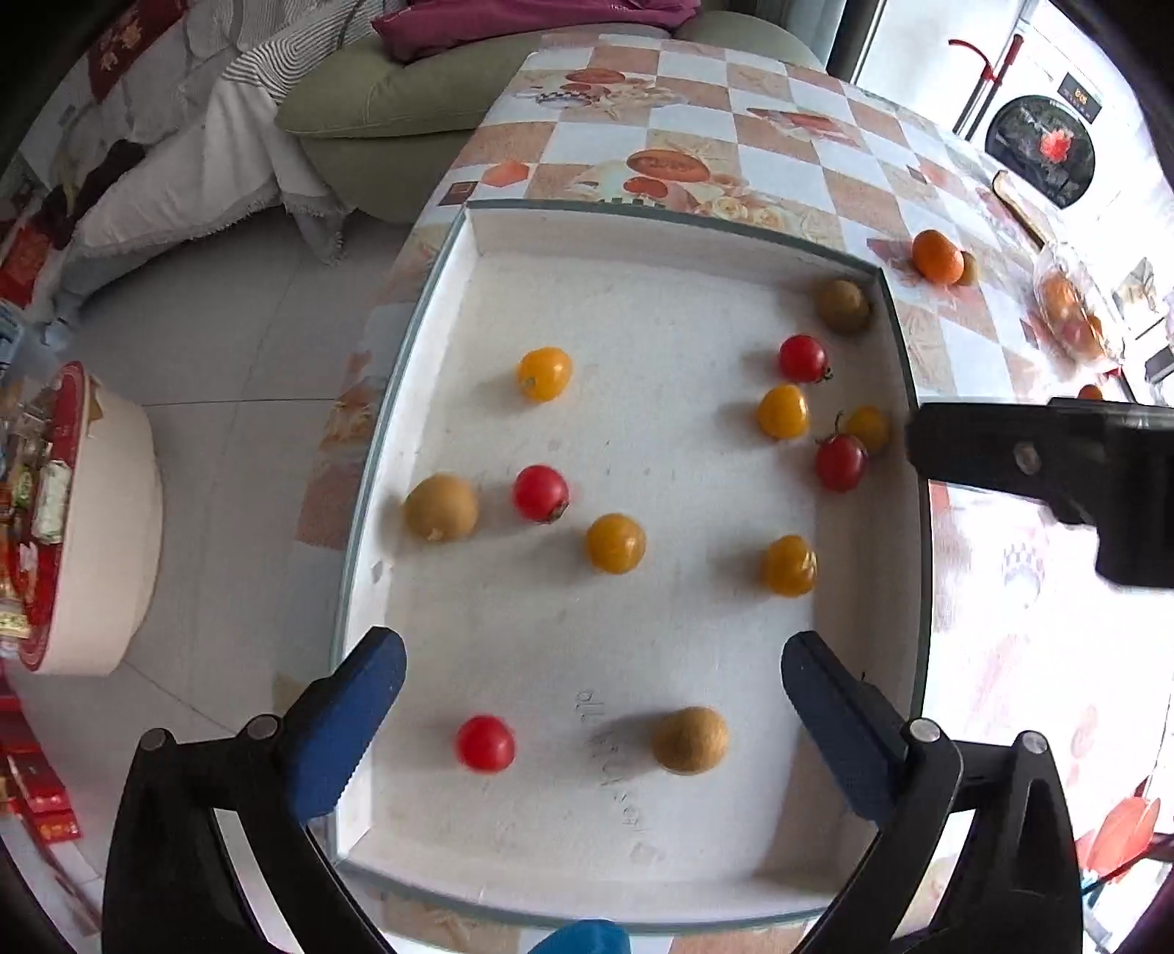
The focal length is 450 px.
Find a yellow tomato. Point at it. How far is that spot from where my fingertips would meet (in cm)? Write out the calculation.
Where the fingertips would meet: pixel (590, 618), depth ≈ 13.1 cm
Yellow tomato: pixel (615, 544), depth ≈ 15.1 cm
Ahead = object depth − fingertip depth = 15.1 − 13.1 = 2.0 cm
Right of the fingertips ≈ 0.8 cm
Down from the fingertips ≈ -2.0 cm
Distance = √(ahead² + right² + down²) = √(2.0² + 0.8² + (-2.0)²) = 2.9 cm
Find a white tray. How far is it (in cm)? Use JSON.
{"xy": [441, 309], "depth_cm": 17.9}
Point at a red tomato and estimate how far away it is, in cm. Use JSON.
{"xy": [802, 358], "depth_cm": 17.3}
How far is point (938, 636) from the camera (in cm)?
16.0
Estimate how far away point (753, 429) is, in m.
0.180
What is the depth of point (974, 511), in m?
0.174
